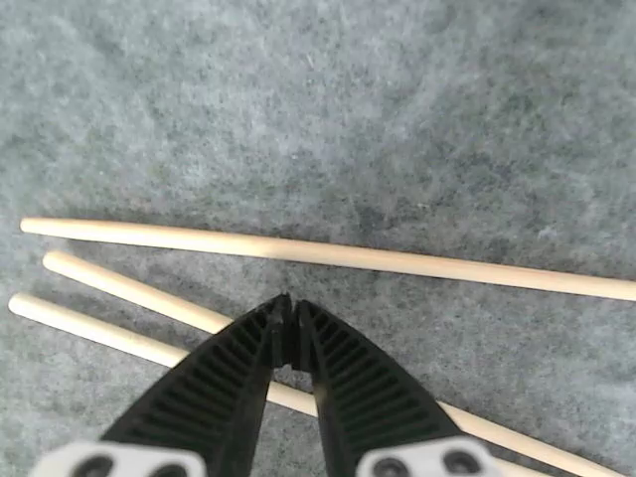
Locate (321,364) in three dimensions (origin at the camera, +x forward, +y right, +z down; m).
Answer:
(0.098, -0.001, 0.028)

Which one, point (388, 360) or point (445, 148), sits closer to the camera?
point (388, 360)

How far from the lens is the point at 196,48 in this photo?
0.369 ft

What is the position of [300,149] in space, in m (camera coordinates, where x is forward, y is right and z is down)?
(0.119, -0.007, -0.024)

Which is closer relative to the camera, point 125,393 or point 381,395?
point 381,395

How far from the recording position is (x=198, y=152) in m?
0.118

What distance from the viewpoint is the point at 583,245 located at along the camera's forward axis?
0.420 ft

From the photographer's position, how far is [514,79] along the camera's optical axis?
0.383ft

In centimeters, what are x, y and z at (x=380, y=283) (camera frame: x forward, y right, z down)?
(12.7, 1.5, 1.3)

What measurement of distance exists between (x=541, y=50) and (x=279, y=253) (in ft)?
0.281

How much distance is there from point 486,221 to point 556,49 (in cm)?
4.7

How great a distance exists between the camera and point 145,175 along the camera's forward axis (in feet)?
0.388

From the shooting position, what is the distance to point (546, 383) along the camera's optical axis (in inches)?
5.43

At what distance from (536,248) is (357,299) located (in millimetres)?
53

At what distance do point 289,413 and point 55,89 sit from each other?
109 mm

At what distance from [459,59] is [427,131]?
1.9 cm

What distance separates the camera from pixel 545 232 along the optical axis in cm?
12.6

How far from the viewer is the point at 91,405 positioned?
0.132m

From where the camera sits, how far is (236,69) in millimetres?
114

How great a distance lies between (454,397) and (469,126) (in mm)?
81

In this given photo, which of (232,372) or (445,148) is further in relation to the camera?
(445,148)
